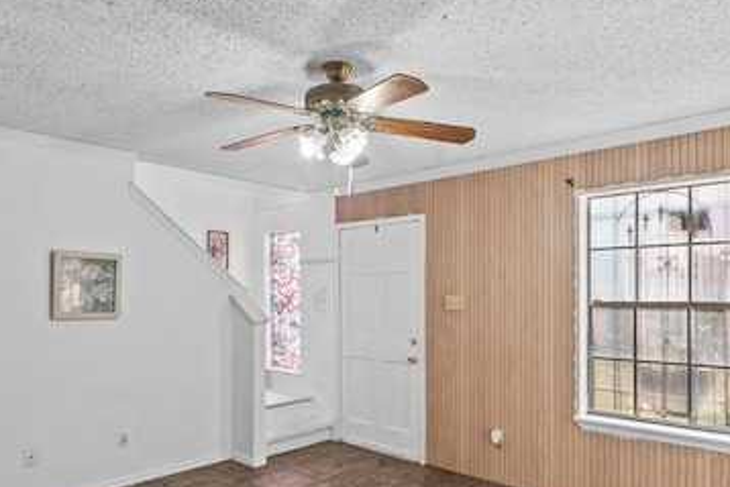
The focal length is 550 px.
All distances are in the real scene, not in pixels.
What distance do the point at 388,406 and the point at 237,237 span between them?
2.58 meters

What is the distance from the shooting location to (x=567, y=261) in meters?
4.05

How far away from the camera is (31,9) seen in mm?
2081

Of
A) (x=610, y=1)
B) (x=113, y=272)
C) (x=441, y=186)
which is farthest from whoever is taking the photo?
(x=441, y=186)

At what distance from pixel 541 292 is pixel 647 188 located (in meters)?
0.96

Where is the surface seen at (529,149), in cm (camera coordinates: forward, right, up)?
(427, 118, 67)

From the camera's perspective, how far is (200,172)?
4879mm

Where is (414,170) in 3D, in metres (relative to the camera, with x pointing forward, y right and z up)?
(4.88, 0.40, 0.62)

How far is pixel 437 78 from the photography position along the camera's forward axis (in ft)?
9.46

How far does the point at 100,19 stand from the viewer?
219 cm

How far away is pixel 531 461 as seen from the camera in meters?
4.11

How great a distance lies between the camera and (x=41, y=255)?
3.60 meters

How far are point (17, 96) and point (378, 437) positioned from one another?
12.9ft

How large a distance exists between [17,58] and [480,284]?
3442mm

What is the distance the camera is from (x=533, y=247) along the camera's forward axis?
4.23 meters

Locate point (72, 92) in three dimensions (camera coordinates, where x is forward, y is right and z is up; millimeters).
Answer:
(2937, -1615, 822)

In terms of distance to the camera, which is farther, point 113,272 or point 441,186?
point 441,186

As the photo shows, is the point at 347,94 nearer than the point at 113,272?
Yes

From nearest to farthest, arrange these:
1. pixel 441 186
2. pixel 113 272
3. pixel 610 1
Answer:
pixel 610 1 → pixel 113 272 → pixel 441 186

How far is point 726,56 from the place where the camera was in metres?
2.76

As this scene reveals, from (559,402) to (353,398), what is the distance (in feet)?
6.54

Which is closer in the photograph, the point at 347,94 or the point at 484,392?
the point at 347,94

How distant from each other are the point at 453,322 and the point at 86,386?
2.92 m
